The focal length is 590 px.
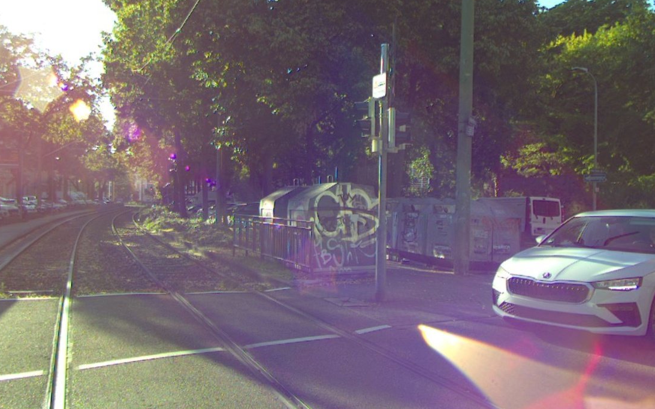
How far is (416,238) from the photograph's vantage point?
14927 mm

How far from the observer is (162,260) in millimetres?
14181

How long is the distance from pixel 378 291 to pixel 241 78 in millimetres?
12863

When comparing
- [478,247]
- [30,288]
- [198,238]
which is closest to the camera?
[30,288]

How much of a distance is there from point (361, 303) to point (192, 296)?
2.38 m

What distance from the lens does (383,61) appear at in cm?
913

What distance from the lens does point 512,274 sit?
7.47m

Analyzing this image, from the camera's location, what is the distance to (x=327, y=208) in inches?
469

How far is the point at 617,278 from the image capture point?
22.1ft

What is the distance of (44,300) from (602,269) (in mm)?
6815

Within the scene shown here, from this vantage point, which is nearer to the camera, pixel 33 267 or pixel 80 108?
pixel 33 267

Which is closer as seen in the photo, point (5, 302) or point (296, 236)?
point (5, 302)

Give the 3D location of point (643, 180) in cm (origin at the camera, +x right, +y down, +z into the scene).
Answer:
(1469, -108, 3016)

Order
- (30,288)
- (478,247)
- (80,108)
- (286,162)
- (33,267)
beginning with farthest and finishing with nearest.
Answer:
(286,162) > (80,108) > (478,247) > (33,267) > (30,288)

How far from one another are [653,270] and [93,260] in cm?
1126

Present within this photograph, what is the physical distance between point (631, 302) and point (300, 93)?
37.9ft

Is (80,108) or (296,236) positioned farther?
(80,108)

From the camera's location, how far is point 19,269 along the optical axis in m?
11.7

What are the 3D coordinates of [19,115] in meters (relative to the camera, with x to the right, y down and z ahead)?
(-24.98, -6.95, 45.00)

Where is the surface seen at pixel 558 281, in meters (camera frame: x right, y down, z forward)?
(2.54, 0.82, 7.03)

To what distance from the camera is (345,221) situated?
39.5 feet

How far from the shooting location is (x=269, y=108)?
19.4 m

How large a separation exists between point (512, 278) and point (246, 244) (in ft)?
29.2
